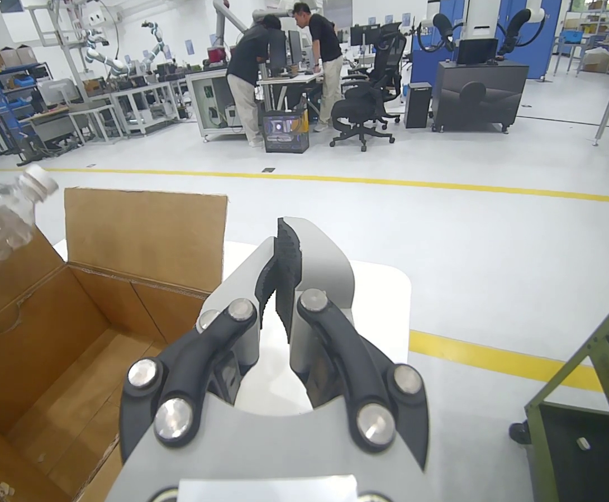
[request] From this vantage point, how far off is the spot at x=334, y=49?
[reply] The spot at x=334, y=49 has a depth from the camera of 2972 millimetres.
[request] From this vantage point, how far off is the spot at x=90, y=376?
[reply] The spot at x=90, y=376 has a depth from the camera of 405 millimetres.
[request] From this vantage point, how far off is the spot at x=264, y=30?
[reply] The spot at x=264, y=30 has a depth from the camera of 2584 millimetres.
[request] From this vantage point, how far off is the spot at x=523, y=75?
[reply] The spot at x=523, y=75 has a depth from the camera of 2543 millimetres.
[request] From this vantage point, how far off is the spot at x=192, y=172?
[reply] The spot at x=192, y=172 has a depth from the camera of 2691 millimetres.
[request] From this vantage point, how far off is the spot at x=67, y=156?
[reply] The spot at x=67, y=156 has a depth from the camera of 3790 millimetres.
